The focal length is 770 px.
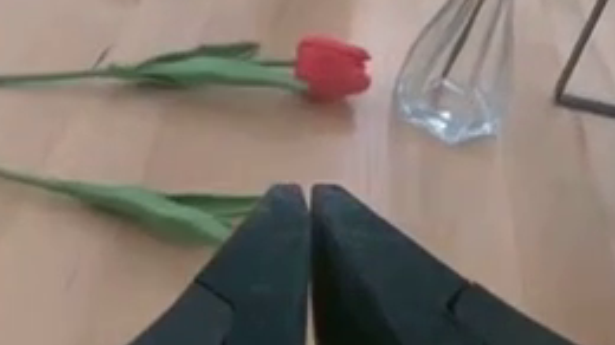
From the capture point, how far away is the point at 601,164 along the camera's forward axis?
0.457 m

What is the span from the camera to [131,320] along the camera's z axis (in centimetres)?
31.6

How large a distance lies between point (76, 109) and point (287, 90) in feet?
0.397

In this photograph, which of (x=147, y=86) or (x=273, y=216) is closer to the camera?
(x=273, y=216)

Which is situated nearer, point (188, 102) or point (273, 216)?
point (273, 216)

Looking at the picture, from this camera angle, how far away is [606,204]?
430 millimetres

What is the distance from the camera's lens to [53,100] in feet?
1.341

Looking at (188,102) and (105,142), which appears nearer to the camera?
(105,142)

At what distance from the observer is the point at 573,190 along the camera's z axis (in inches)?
17.06

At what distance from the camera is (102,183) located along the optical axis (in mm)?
370

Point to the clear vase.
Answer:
[467, 69]

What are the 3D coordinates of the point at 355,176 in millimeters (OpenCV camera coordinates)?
(24, 1, 410)

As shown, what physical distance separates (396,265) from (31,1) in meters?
0.456

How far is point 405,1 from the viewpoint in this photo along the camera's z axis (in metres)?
0.563

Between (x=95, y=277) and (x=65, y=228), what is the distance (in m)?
0.033

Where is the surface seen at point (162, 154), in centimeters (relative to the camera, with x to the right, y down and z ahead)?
(-7.6, -0.9, 39.3)

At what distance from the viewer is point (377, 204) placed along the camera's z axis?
1.299 feet
